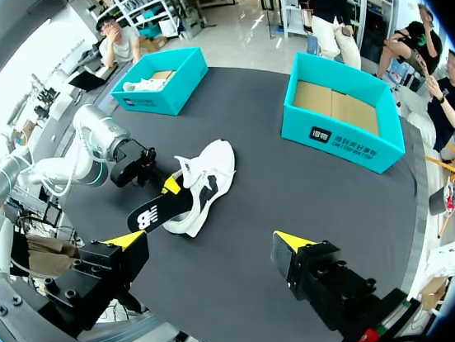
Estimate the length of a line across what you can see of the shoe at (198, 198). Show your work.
Physical size ≈ 25.7 cm
Opposite edges: (192, 236), (208, 145)
Apparent size = sqrt((208 - 192)^2 + (236 - 145)^2) = 92 px
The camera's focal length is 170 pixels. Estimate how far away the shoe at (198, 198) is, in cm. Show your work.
Depth = focal length * physical size / apparent size = 170 * 25.7 / 92 = 47.5 cm
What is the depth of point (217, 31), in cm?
249.1
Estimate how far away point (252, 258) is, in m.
0.386
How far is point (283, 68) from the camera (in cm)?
169.1
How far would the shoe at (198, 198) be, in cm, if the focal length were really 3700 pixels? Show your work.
Depth = focal length * physical size / apparent size = 3700 * 25.7 / 92 = 1033.6 cm
